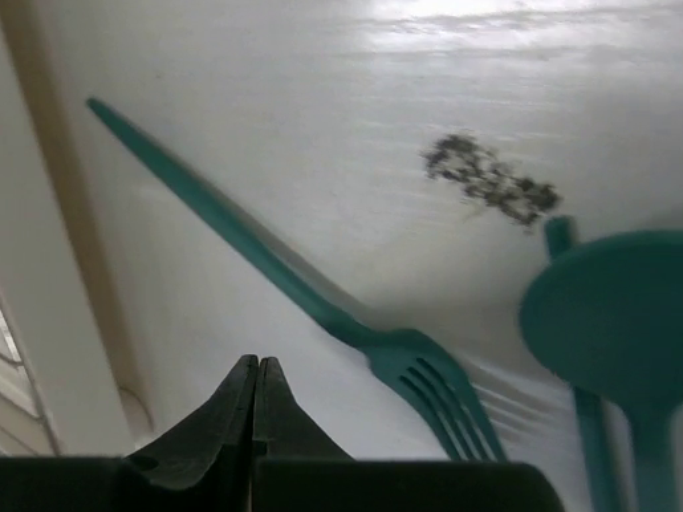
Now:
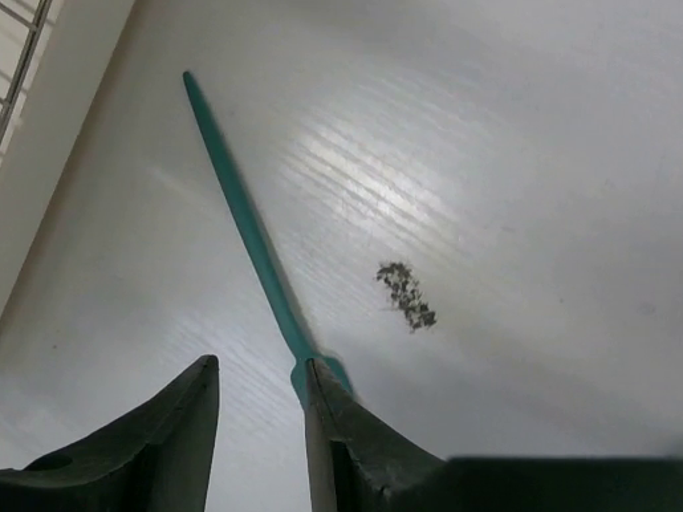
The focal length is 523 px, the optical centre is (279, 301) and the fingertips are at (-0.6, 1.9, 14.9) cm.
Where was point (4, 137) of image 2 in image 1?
out of view
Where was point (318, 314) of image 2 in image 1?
[386, 268]
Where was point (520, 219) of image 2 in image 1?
out of view
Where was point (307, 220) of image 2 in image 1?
[304, 157]
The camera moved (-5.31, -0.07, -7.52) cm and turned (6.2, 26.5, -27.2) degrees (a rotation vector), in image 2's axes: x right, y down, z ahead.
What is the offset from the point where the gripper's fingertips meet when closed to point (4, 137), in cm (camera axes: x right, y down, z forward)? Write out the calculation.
In image 1: out of view, so can't triangulate
Depth ≈ 20.0 cm
Right of the camera ≈ -10.7 cm
Down from the camera ≈ -6.4 cm
Offset = (right, down, depth) − fingertips = (-10.7, -6.4, 20.0) − (-0.6, 1.9, 14.9) = (-10.1, -8.3, 5.1) cm
Would the fingertips close on that exact spot? no
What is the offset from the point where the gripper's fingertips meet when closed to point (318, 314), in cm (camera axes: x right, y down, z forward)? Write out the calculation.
In image 1: (386, 268)
Lens distortion: small
Without the rotation = (386, 268) rotated by (-6.2, -26.5, 27.2) degrees = (138, 319)
Shift in x = 138 − 318 = -180 px
Pixels from centre = 138 − 279 = -141 px
Depth = (focal length × move right − pixels from centre × move ahead) / shift = (523 × (-5.31) − (-141) × (-7.52)) / (-180) = (-2777.13 − 1060.32) / (-180) = -3837.45 / (-180) = 21.3 cm
Right of the camera = (x − centre x) × depth / focal length = (318 − 279) × 21.3 / 523 = 1.6 cm
Down from the camera = (y − centre y) × depth / focal length = (314 − 301) × 21.3 / 523 = 0.5 cm
Offset = (right, down, depth) − fingertips = (1.6, 0.5, 21.3) − (-0.6, 1.9, 14.9) = (2.2, -1.4, 6.4) cm
Would the fingertips close on that exact spot? no
